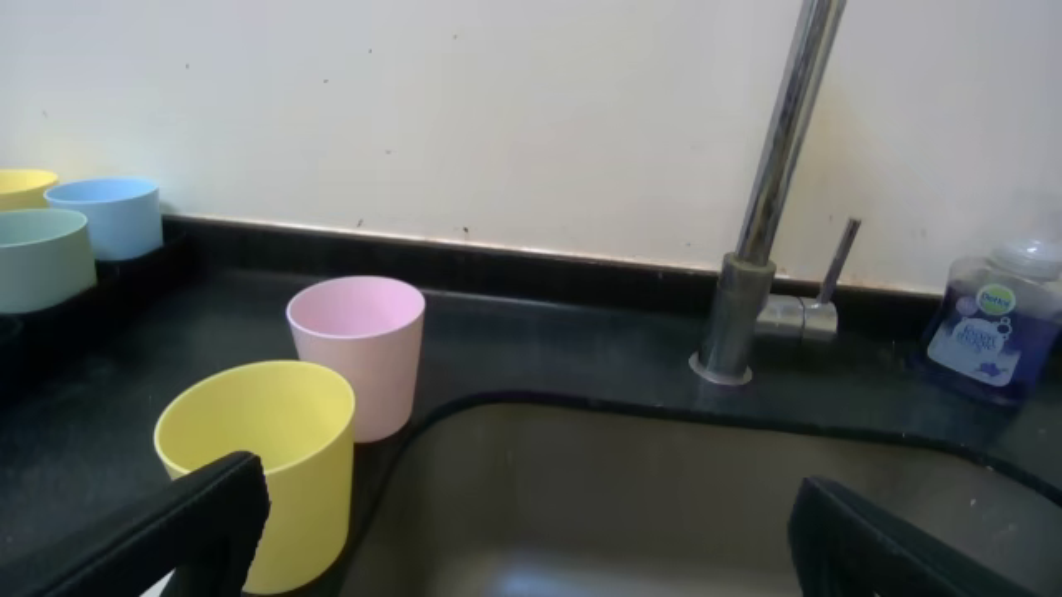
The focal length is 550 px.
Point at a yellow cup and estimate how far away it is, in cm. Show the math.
Location: (271, 408)
Edges: (222, 373), (339, 552)
Size in the image = sqrt((339 - 222)^2 + (552 - 373)^2) = 214 px
Actual size: about 9.7 cm
Distance from the camera = focal length * actual size / size in the image = 550 * 9.7 / 214 = 24.9 cm
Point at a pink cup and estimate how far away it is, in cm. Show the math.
Location: (355, 315)
Edges: (355, 277), (355, 440)
Size in the image = 440 - 277 = 163 px
Actual size: about 9.9 cm
Distance from the camera = focal length * actual size / size in the image = 550 * 9.9 / 163 = 33.4 cm
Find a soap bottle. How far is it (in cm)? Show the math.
Location: (989, 337)
Edges: (967, 395), (1028, 241)
Size in the image = sqrt((1028 - 967)^2 + (395 - 241)^2) = 166 px
Actual size: about 11.6 cm
Distance from the camera = focal length * actual size / size in the image = 550 * 11.6 / 166 = 38.4 cm
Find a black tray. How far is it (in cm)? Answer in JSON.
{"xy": [50, 334], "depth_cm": 36.0}
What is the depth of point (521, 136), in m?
0.45
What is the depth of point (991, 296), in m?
0.38
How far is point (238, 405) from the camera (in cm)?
25.1
